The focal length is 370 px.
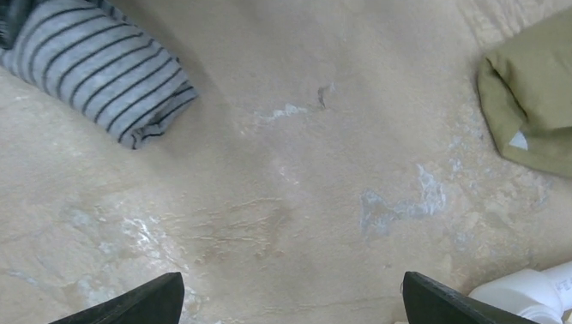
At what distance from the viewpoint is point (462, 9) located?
22.7 cm

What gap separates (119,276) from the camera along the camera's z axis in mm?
209

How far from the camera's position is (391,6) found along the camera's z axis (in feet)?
0.729

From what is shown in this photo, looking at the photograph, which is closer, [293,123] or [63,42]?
[63,42]

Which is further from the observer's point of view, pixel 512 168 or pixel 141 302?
pixel 512 168

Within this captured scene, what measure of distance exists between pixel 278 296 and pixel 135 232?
90 millimetres

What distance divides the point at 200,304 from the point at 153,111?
0.375ft

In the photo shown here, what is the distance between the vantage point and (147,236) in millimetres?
210

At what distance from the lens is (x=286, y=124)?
0.217 m

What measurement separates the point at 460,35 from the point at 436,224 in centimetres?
11.6

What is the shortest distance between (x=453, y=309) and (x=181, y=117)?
16.7cm

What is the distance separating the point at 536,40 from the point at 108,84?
230 mm

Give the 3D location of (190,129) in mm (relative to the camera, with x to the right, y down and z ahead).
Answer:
(-53, -18, 211)

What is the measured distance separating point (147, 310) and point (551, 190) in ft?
0.826

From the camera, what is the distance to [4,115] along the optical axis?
201 millimetres

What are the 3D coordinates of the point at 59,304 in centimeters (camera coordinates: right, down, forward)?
(-12.6, 8.0, 20.6)

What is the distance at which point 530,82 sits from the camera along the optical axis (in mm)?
207

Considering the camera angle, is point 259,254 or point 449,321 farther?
point 259,254

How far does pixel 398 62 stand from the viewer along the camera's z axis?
8.79 inches

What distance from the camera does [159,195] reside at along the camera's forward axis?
8.28 inches

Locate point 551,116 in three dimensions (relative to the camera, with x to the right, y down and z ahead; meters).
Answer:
(0.153, -0.026, 0.209)

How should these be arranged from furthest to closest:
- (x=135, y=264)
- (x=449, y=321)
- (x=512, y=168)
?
(x=512, y=168)
(x=135, y=264)
(x=449, y=321)

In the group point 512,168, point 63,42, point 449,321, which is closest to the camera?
point 449,321
